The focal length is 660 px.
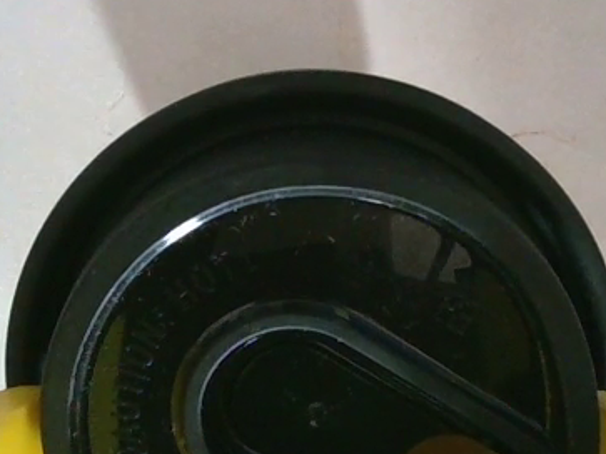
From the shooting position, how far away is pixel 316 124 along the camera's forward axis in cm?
9.0

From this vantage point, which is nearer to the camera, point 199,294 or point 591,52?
point 199,294

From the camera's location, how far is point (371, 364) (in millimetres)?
84

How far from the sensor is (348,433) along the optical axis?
88 mm

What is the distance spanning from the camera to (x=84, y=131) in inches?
7.66

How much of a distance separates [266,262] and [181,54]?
0.125 metres

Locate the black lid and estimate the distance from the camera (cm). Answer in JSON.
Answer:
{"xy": [319, 373], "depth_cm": 8.6}

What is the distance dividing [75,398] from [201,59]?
12.8cm

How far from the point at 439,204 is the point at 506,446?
33 millimetres

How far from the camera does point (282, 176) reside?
0.078 meters

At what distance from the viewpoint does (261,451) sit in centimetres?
8.9

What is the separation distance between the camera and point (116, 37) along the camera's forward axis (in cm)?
18.9

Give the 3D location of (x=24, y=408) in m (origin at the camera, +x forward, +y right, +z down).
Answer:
(0.085, -0.035, 0.023)

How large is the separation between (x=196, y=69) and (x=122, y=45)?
2.2 cm

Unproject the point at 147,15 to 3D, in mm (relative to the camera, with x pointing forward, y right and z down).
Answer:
(188, -45, -62)

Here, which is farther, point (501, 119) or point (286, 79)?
point (501, 119)

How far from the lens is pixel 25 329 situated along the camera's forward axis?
0.095m
